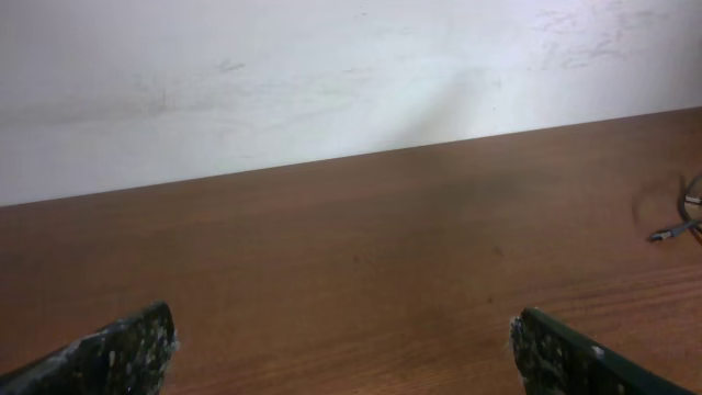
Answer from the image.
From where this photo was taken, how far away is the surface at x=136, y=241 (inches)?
17.4 in.
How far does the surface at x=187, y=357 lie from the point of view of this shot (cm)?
28.8 cm.
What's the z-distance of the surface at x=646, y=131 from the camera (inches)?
25.6 in.
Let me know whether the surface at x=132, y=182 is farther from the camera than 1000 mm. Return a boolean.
False
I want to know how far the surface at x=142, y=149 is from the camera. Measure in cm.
57.4 cm.
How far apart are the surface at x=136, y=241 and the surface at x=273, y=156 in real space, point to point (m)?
0.258 m.
